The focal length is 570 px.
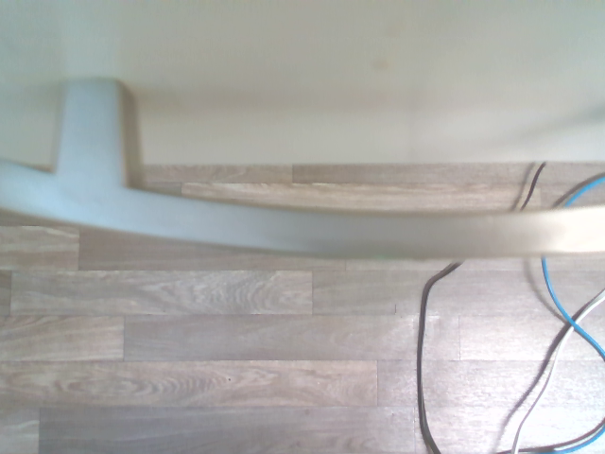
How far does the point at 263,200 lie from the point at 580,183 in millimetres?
491

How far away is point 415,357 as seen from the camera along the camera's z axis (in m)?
0.858

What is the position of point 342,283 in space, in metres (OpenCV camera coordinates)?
(0.059, 0.093, 0.865)

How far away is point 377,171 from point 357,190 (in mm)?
43

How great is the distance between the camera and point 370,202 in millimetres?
889

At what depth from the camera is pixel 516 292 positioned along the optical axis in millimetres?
869

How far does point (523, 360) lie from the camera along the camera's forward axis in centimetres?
86.0

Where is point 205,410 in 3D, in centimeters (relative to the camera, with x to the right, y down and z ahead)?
(-14.4, 27.7, 84.5)

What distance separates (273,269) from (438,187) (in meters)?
0.284

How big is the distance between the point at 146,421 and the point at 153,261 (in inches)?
9.14

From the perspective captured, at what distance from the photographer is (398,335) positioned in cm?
86.0

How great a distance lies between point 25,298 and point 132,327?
0.535 feet

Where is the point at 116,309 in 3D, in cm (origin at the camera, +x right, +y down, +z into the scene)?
(-27.7, 13.0, 85.3)

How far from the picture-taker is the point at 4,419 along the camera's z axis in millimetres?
841

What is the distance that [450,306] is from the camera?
86.4 centimetres

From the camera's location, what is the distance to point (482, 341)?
0.861 meters

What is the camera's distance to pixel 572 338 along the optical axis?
0.864 metres

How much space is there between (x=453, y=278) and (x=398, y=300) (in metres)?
0.090
